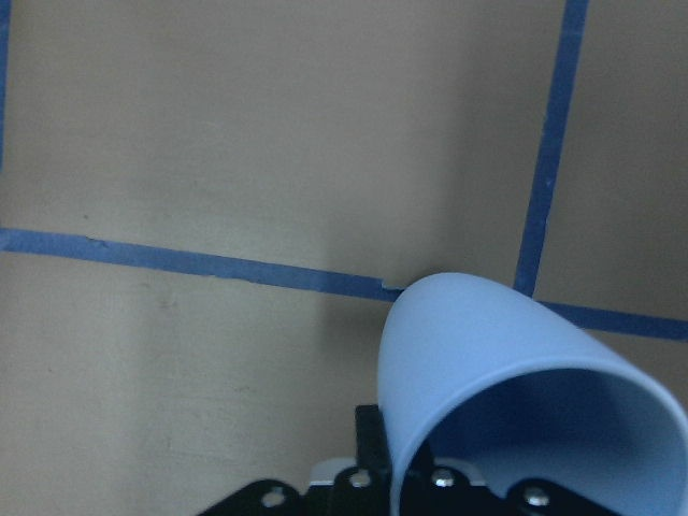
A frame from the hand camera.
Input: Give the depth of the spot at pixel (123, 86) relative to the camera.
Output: The depth is 21.9cm.
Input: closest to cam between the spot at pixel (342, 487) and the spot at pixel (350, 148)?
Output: That's the spot at pixel (342, 487).
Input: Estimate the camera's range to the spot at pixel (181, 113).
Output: Estimated at 22.0cm.
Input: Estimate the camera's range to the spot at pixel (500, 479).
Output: 11.1cm or so.
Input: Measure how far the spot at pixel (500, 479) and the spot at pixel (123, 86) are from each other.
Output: ~21.2cm
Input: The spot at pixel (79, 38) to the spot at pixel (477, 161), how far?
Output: My estimate is 18.4cm.
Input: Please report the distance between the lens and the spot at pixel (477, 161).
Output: Approximately 22.5cm.
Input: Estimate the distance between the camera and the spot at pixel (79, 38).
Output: Approximately 21.6cm.
